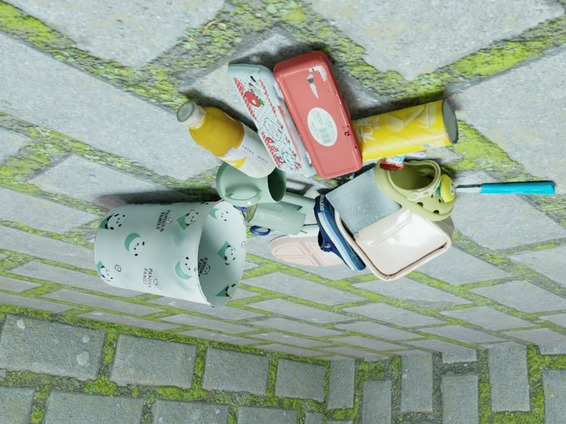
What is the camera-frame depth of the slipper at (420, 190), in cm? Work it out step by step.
Edge pixels: (375, 164), (452, 210)
Physical span across the line of sight ≈ 15.9 cm
Span in the image = sqrt((452 - 375)^2 + (210 - 164)^2) = 90 px
Focal length ≈ 580 px
Depth = focal length * physical span / span in the image = 580 * 15.9 / 90 = 102.5 cm
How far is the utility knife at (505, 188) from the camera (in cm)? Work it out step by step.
Edge pixels: (455, 187), (554, 187)
Physical span across the line of sight ≈ 19.1 cm
Span in the image = 554 - 455 = 99 px
Depth = focal length * physical span / span in the image = 580 * 19.1 / 99 = 111.9 cm
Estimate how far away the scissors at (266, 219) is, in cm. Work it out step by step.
Edge pixels: (234, 206), (303, 223)
Physical span across the line of sight ≈ 15.3 cm
Span in the image = sqrt((303 - 234)^2 + (223 - 206)^2) = 71 px
Depth = focal length * physical span / span in the image = 580 * 15.3 / 71 = 125.0 cm
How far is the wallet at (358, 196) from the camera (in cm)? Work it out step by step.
Edge pixels: (350, 231), (399, 203)
Physical span across the line of sight ≈ 10.6 cm
Span in the image = sqrt((399 - 350)^2 + (231 - 203)^2) = 56 px
Depth = focal length * physical span / span in the image = 580 * 10.6 / 56 = 109.8 cm
